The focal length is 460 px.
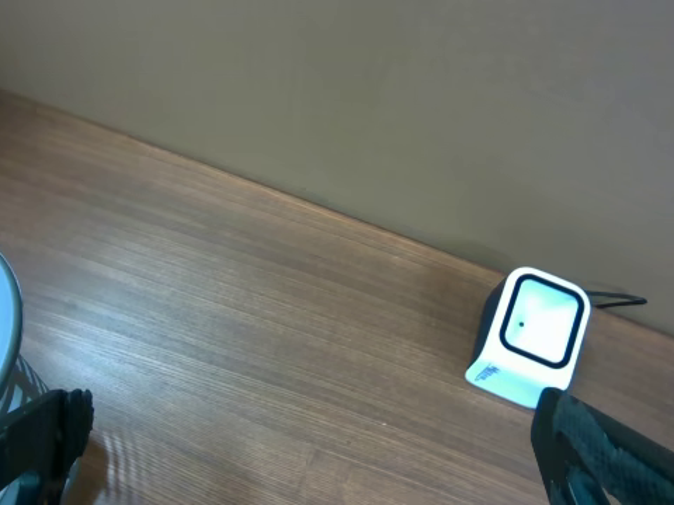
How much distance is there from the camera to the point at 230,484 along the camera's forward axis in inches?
16.43

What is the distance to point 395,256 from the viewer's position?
58.4 cm

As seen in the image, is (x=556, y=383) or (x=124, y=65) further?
(x=124, y=65)

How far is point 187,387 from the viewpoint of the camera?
456 mm

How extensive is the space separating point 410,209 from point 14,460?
523mm

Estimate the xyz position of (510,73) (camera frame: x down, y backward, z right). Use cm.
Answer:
(-15.3, -39.7, 14.7)

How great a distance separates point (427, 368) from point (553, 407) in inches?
17.17

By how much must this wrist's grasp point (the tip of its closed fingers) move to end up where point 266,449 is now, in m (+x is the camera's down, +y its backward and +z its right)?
(0.158, -0.344, -0.062)

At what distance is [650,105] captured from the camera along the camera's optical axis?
382 mm

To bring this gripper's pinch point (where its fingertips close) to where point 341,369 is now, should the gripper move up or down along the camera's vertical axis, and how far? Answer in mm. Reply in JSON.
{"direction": "down", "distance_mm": 93}

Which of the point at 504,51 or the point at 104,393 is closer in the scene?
the point at 504,51

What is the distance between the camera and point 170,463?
1.370ft

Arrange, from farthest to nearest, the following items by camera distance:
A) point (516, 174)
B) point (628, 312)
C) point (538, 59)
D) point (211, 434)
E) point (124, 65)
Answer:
point (628, 312) > point (124, 65) > point (516, 174) > point (211, 434) > point (538, 59)

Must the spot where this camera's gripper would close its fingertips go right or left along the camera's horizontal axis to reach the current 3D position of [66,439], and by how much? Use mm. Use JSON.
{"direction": "left", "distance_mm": 47}

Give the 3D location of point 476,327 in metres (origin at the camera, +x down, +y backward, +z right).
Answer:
(0.089, -0.549, 0.164)

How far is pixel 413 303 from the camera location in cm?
55.3

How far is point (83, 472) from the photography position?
0.402 m

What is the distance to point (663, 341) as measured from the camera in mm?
581

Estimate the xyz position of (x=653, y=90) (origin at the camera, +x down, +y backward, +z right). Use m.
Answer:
(-0.128, -0.372, 0.248)

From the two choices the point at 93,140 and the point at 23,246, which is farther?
the point at 93,140

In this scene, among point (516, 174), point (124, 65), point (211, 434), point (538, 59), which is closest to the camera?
point (538, 59)

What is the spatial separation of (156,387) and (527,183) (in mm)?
434

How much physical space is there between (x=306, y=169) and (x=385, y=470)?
35.0 centimetres

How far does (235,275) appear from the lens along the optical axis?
53.4cm

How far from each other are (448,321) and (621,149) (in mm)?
247

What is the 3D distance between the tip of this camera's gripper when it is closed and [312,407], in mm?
394

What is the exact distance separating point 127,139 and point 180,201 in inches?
5.35
